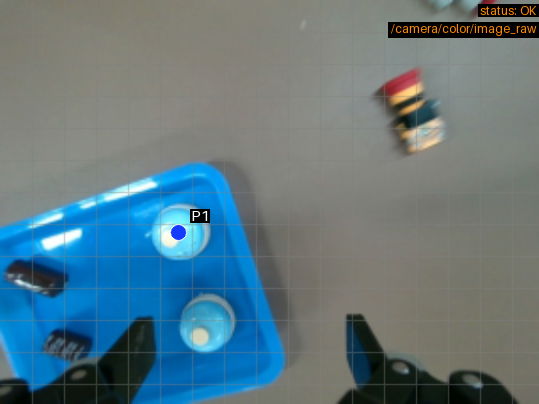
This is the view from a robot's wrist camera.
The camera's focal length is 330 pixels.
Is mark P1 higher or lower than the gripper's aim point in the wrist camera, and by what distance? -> up by 0.3 inches
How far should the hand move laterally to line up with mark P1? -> left by 3.4 inches
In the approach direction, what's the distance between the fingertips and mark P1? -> 7.1 inches
